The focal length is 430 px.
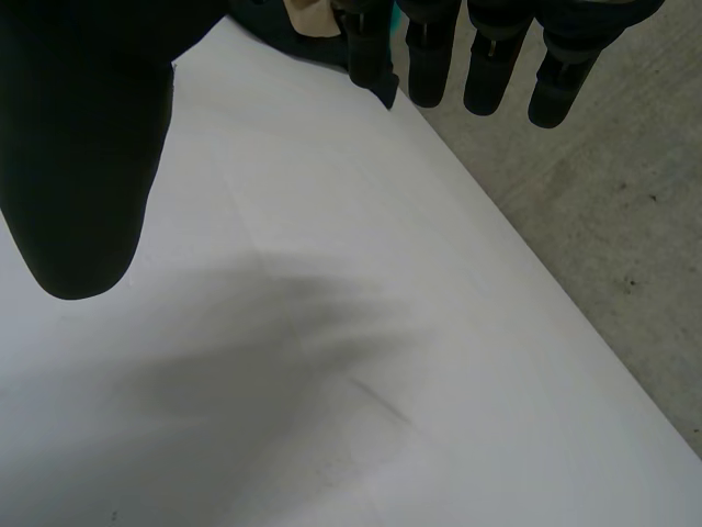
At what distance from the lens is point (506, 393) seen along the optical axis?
0.325m

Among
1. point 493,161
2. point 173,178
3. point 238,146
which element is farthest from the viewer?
point 493,161

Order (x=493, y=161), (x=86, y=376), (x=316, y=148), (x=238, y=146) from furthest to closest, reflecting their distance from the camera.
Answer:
(x=493, y=161)
(x=316, y=148)
(x=238, y=146)
(x=86, y=376)

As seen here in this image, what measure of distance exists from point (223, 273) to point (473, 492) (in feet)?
0.589

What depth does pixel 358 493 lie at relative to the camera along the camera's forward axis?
189mm

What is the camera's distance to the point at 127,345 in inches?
6.63

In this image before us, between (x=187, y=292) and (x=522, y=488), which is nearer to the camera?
(x=187, y=292)

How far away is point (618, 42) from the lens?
1.995 ft

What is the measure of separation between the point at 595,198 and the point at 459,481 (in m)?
0.535

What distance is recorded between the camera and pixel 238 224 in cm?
25.9

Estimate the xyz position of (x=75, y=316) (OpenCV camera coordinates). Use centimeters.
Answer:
(-10.4, 2.2, 16.3)

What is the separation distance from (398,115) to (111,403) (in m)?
0.630

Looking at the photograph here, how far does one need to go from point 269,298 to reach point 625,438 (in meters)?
0.393

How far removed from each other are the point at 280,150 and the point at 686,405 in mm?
593

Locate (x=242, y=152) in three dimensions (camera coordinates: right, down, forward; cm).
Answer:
(-7.6, -7.9, 31.7)

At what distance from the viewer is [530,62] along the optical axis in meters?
0.690

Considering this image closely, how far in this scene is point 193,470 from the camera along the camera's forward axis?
0.504 ft

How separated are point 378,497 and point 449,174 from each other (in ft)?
1.759

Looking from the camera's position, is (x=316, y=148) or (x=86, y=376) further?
(x=316, y=148)

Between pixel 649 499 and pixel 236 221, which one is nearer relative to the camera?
pixel 236 221

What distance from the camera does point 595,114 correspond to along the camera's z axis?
62.6cm

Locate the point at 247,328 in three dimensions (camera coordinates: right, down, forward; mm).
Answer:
(-49, 34, 212)

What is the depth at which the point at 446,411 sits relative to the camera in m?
0.267
